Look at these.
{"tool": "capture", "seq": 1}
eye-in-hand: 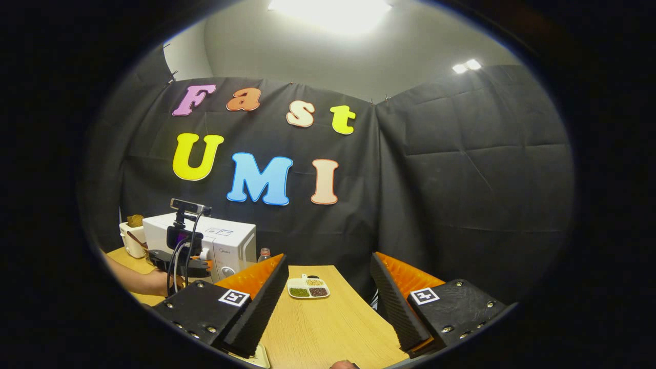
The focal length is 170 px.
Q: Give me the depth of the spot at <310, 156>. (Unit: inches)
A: 37.1
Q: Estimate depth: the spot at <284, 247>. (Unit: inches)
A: 33.3
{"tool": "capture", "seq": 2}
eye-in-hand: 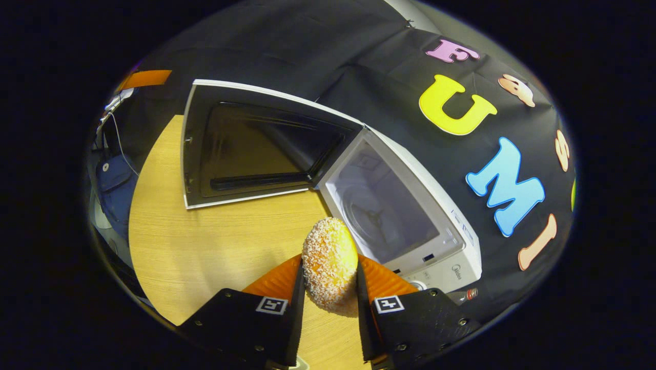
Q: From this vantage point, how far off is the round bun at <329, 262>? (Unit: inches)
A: 4.5
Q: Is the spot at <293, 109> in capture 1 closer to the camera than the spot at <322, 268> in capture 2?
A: No
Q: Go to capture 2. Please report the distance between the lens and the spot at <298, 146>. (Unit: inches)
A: 11.2
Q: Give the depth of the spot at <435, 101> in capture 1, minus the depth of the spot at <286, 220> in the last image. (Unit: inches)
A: 10.5
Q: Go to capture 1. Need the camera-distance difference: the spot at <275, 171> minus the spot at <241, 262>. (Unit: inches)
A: 19.0
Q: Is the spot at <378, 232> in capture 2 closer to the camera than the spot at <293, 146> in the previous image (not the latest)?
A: Yes
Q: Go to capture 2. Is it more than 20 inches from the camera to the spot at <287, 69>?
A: Yes
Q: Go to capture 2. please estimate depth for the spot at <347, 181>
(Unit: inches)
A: 15.7
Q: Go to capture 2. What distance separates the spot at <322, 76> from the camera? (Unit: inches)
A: 29.9
